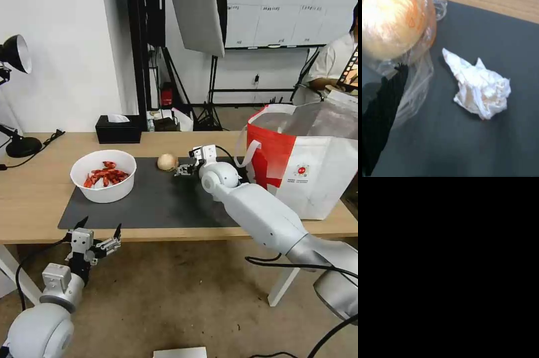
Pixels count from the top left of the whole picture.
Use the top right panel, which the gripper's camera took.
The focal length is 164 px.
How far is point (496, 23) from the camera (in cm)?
21.3
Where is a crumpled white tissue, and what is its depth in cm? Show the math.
Position in the image: (481, 90)
Endpoints: (449, 67), (506, 107)
Span in the image = sqrt((506 - 449)^2 + (107 - 67)^2) = 70 px
Real span ≈ 6.3 cm
Distance from the camera = focal length * real span / span in the image = 164 * 6.3 / 70 = 14.8 cm
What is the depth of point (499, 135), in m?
0.146
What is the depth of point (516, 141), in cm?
14.5
